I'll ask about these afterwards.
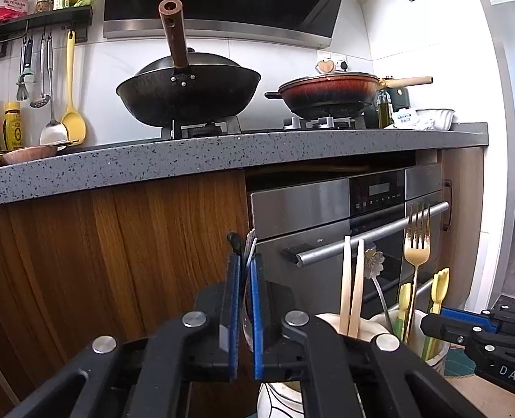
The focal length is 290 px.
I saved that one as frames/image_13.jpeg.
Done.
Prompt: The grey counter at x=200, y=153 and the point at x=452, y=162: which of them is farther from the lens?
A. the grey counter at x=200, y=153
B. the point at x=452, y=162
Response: B

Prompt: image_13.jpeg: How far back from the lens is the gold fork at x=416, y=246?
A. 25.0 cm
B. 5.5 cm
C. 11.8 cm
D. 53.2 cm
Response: A

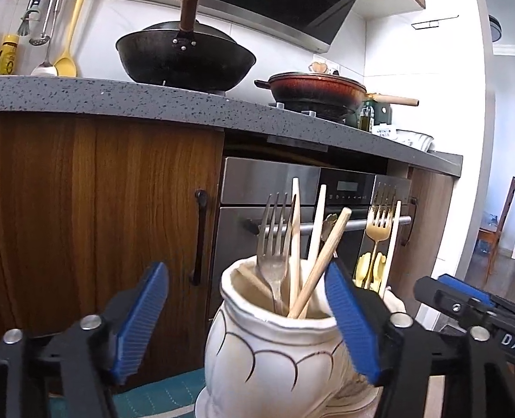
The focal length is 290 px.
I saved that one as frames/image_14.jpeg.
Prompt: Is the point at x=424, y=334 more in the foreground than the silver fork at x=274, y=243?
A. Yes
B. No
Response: A

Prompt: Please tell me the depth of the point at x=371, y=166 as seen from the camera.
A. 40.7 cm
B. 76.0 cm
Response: B

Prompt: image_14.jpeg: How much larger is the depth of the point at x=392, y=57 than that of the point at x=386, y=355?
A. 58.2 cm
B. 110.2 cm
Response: B

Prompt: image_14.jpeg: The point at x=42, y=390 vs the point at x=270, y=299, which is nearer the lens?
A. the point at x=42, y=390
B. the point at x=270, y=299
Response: A

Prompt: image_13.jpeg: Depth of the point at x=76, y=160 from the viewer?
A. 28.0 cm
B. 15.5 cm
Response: A

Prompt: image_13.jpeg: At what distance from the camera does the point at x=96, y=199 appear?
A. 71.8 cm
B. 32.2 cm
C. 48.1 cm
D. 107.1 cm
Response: B

